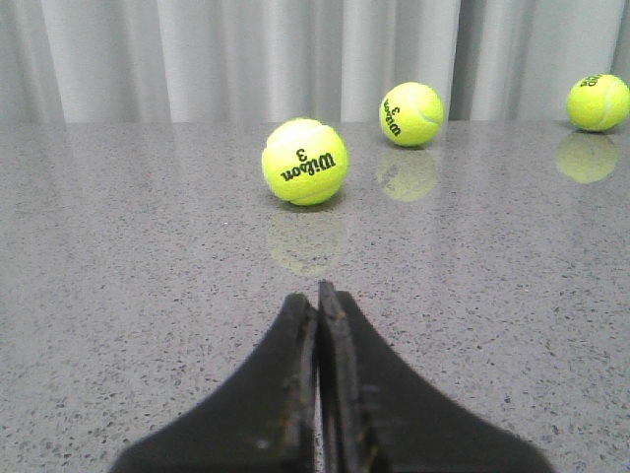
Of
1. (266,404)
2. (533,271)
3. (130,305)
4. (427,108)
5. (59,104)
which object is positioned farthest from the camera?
(59,104)

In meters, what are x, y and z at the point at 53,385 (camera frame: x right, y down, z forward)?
(-0.118, 0.077, 0.219)

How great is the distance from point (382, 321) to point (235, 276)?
9.8cm

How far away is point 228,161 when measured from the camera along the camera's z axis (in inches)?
20.21

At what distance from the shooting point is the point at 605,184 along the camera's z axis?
42.6 cm

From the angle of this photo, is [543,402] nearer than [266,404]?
No

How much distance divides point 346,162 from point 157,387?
229 millimetres

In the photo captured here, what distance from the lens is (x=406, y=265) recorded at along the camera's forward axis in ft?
1.01

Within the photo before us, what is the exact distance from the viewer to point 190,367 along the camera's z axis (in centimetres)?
22.8

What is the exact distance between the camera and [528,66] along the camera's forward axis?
65.8cm

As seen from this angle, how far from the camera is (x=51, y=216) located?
392mm

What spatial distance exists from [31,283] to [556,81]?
2.137 feet

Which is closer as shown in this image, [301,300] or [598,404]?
[301,300]

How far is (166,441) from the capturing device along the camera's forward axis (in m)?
0.06

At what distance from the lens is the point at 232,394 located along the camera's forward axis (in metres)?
0.07

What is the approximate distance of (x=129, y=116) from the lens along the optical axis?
683mm

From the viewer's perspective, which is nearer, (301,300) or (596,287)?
(301,300)

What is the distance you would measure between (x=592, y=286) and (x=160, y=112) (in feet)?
1.87

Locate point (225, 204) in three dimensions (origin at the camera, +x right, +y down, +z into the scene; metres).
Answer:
(-0.076, -0.009, 0.407)

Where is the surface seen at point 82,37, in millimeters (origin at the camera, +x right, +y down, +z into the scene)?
(-300, -227, 625)

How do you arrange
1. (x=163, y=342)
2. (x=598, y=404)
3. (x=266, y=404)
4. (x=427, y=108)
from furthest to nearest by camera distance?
(x=427, y=108) > (x=163, y=342) > (x=598, y=404) > (x=266, y=404)

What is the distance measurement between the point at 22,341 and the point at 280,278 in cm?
13.9

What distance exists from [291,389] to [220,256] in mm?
256
